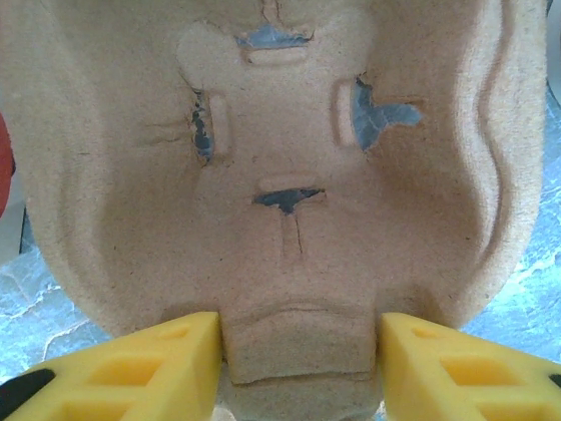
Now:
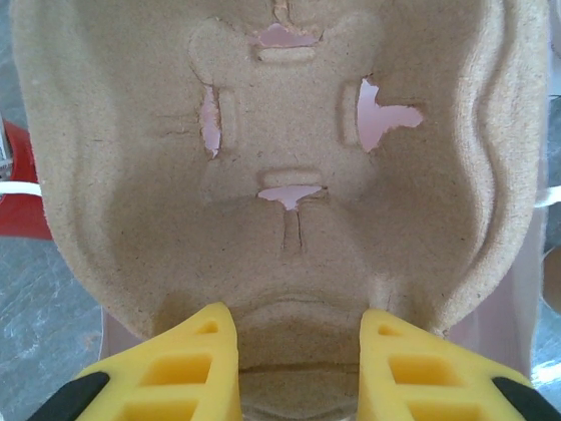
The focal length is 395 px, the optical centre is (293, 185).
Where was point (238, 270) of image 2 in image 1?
moved
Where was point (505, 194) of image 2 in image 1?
moved
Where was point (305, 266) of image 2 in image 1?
moved
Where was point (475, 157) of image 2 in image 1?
moved
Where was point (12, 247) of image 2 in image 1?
out of view
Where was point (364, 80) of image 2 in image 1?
moved
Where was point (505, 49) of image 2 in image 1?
moved
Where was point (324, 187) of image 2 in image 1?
moved
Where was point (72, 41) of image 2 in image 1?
moved
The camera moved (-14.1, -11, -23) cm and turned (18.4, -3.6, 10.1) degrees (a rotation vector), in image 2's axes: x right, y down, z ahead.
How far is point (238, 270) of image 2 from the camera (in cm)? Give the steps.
Same point in image 1: it moved, so can't triangulate
Estimated depth ≈ 9.5 cm
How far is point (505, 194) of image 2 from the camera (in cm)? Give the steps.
Same point in image 1: it moved, so can't triangulate
Estimated depth ≈ 8.1 cm
